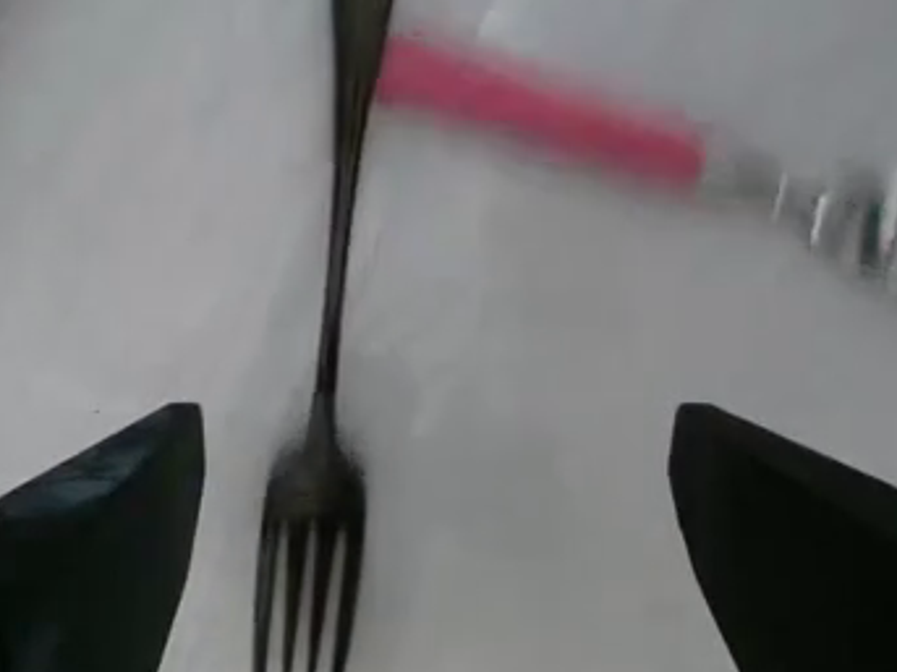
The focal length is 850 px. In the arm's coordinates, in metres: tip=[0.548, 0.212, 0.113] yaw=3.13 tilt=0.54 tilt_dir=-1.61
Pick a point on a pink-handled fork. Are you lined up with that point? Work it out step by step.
Pink-handled fork: pixel (662, 158)
Where the gripper would land: (392, 462)
Offset right in the image ≈ 0.070 m
Offset up in the image ≈ 0.078 m
Image right, in the arm's axes = (cos(yaw), sin(yaw)) = (cos(3.13), sin(3.13)) = (-1.000, 0.012)
Image up, in the arm's axes = (-sin(yaw), cos(yaw)) = (-0.012, -1.000)
Move = offset right · image right + offset up · image up = 0.070 · (-1.000, 0.012) + 0.078 · (-0.012, -1.000) = (-0.071, -0.077) m
Goal = tip + move = (0.548, 0.212) + (-0.071, -0.077) = (0.477, 0.135) m
Distance to move = √((-0.071)² + (-0.077)²) = 0.105 m
Lined up (within 0.02 m)? 0.105 ≥ 0.02, so no
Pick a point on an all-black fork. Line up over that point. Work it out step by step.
All-black fork: pixel (328, 393)
Where the gripper would land: (392, 462)
Offset right in the image ≈ -0.016 m
Offset up in the image ≈ 0.017 m
Image right, in the arm's axes = (cos(yaw), sin(yaw)) = (cos(3.13), sin(3.13)) = (-1.000, 0.012)
Image up, in the arm's axes = (-sin(yaw), cos(yaw)) = (-0.012, -1.000)
Move = offset right · image right + offset up · image up = -0.016 · (-1.000, 0.012) + 0.017 · (-0.012, -1.000) = (0.016, -0.017) m
Goal = tip + move = (0.548, 0.212) + (0.016, -0.017) = (0.564, 0.195) m
Distance to move = √(0.016² + (-0.017)²) = 0.023 m
Lined up before moving (within 0.02 m)? 0.023 ≥ 0.02, so no
